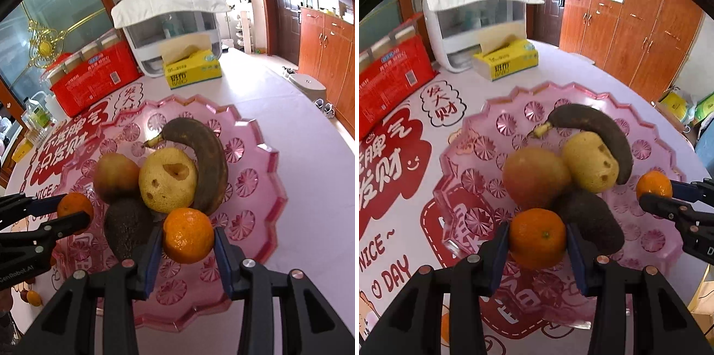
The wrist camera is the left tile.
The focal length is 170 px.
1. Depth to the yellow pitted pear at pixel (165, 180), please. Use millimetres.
158
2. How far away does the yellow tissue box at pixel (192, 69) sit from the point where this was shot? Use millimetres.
327
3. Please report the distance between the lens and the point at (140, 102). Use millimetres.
378
